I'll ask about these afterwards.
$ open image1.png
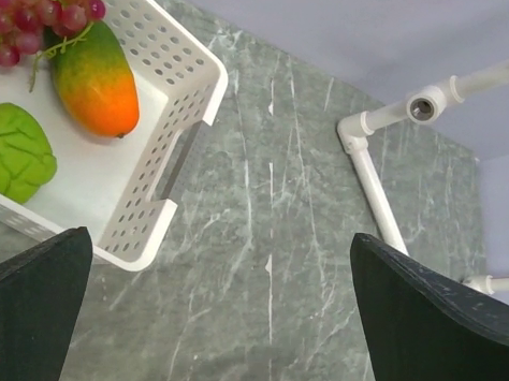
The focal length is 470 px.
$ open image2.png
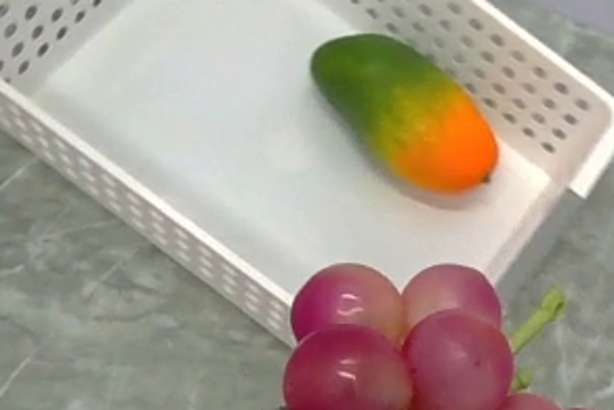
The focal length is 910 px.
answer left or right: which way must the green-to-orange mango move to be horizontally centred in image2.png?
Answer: left
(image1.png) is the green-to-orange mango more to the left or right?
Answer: left
